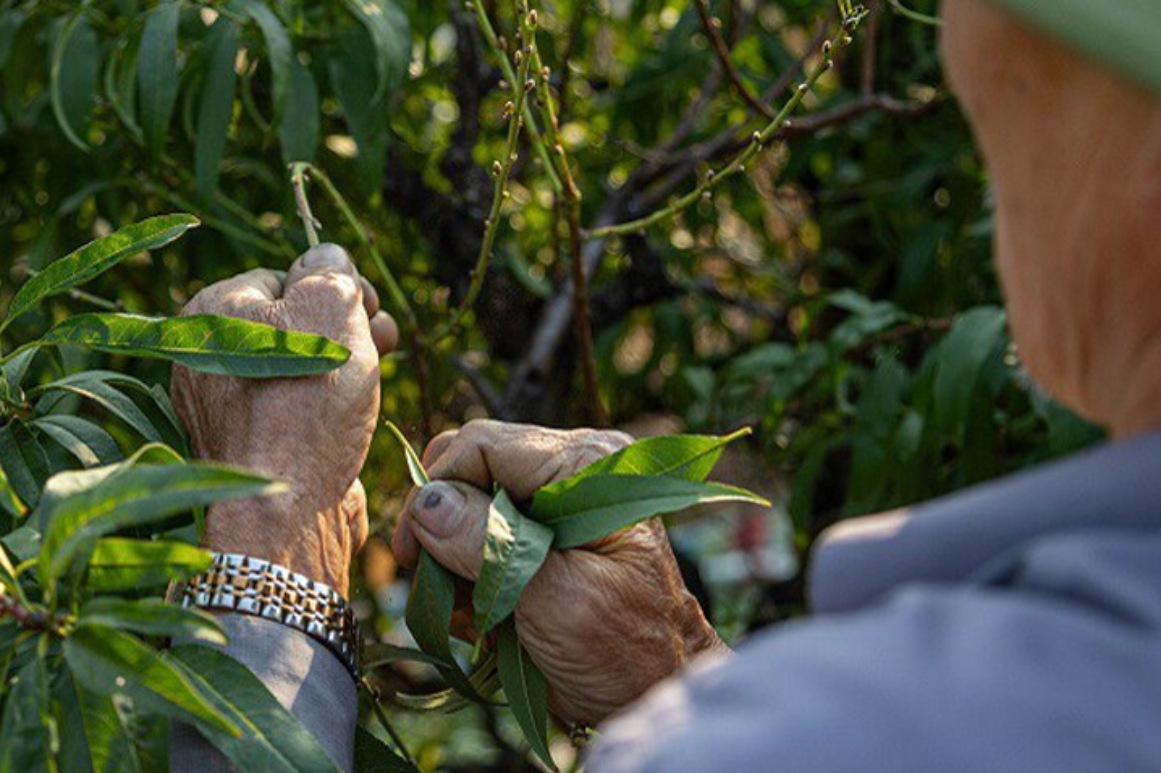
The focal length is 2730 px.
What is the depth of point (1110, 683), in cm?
73.7
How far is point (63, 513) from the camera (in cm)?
88.2
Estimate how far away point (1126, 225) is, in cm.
77.4
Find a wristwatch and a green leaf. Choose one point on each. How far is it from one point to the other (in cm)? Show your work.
Wristwatch: at (277, 602), depth: about 101.1 cm
Green leaf: at (204, 343), depth: about 102.3 cm
Difference across the image: about 10.0 cm
Depth difference = 102.3 - 101.1 = 1.2 cm
Total distance = sqrt(difference across the image^2 + depth difference^2) = sqrt(10.0^2 + 1.2^2) = 10.1 cm
